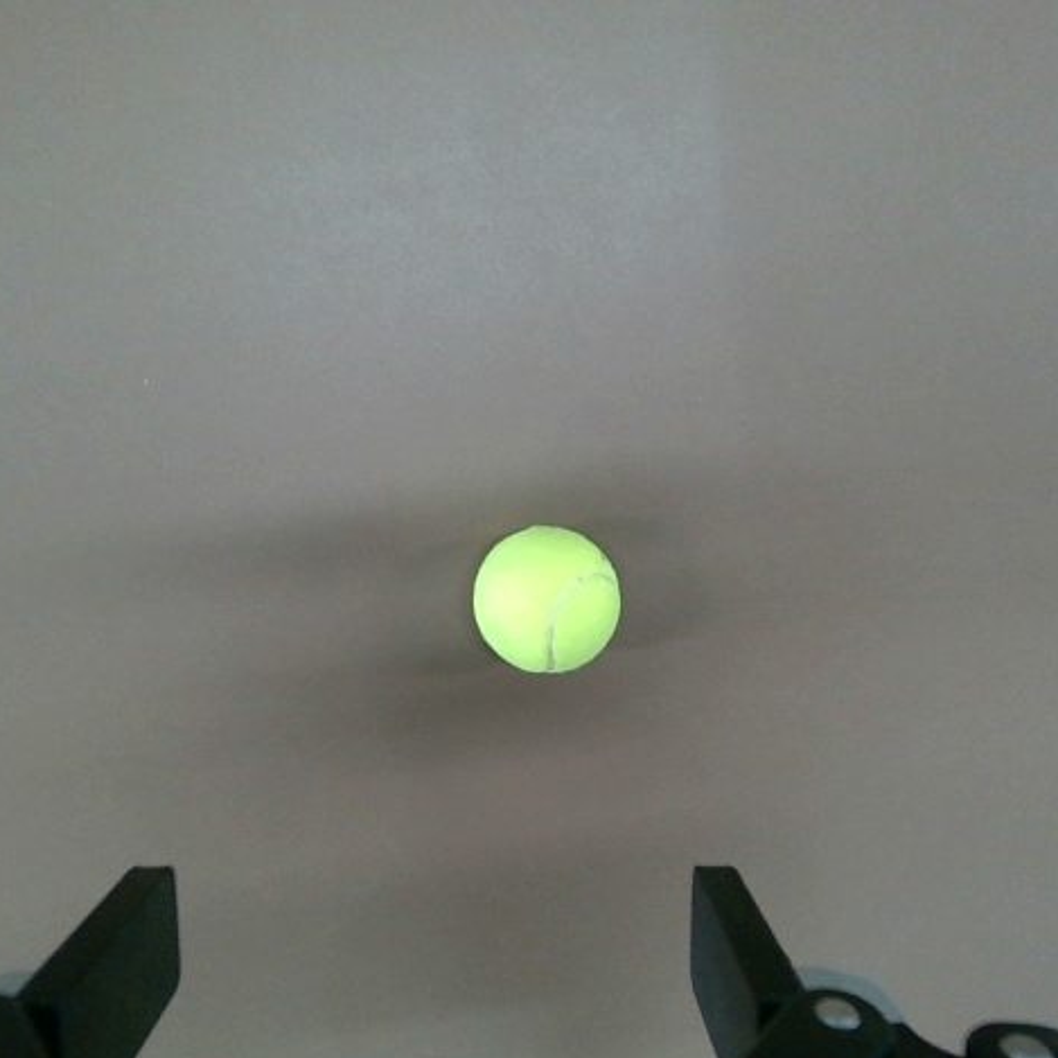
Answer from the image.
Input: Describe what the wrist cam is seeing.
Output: A yellow-green tennis ball sits alone on a plain grey surface, with soft shadows around it. The two dark gripper fingers show at the bottom left and bottom right of the view.
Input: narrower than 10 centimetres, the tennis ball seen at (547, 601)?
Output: yes
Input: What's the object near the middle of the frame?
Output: A tennis ball
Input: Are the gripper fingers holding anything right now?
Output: No, there's nothing between the fingers.
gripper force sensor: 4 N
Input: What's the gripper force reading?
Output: 4 N
